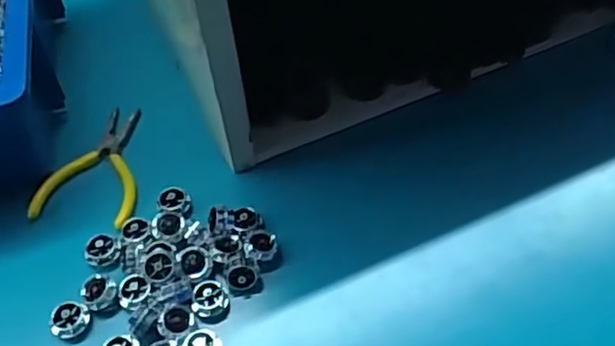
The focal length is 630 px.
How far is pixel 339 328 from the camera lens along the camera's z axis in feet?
1.395

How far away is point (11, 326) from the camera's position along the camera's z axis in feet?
1.452

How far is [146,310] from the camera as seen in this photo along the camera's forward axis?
41.8cm

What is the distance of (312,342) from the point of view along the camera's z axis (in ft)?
1.375

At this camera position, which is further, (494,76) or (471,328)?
(494,76)

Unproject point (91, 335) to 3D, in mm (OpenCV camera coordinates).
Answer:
(-150, 112, 433)

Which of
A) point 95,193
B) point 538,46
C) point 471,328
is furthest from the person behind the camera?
point 538,46

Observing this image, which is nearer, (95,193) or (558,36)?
(95,193)

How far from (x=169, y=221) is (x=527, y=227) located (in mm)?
271

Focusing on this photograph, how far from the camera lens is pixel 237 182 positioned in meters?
0.507

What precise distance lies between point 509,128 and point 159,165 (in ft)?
0.967

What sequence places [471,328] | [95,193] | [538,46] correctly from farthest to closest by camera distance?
[538,46] → [95,193] → [471,328]

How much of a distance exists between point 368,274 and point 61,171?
26.1 centimetres

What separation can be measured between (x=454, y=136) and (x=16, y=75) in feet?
1.111

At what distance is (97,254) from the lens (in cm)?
45.7

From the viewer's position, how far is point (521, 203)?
48.6cm

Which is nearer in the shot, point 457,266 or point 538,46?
point 457,266

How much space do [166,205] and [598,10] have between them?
0.439m

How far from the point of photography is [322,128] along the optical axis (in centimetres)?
53.1

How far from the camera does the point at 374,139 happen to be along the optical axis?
52.8 cm

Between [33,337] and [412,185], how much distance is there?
0.304 meters

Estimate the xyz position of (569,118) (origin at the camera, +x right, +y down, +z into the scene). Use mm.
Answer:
(223, -46, 533)

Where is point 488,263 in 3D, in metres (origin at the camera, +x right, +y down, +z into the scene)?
(0.133, 0.067, 0.462)
